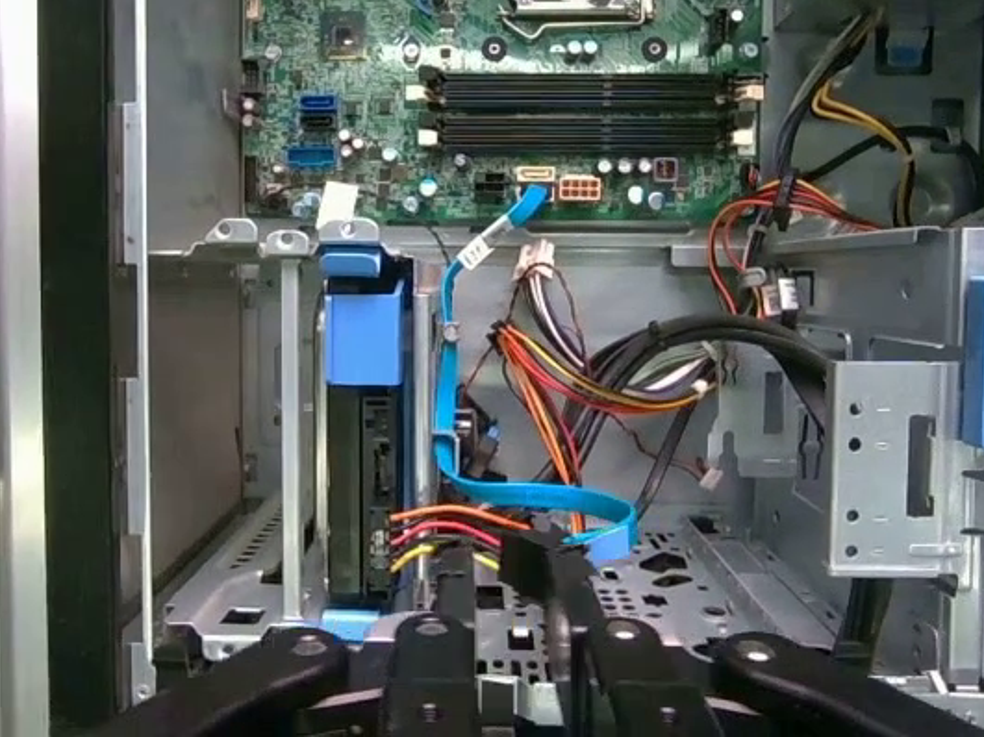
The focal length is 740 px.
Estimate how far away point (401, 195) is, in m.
0.35
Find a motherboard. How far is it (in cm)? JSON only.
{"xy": [479, 24], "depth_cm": 35.1}
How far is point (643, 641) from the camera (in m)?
0.11
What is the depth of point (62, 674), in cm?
20.3
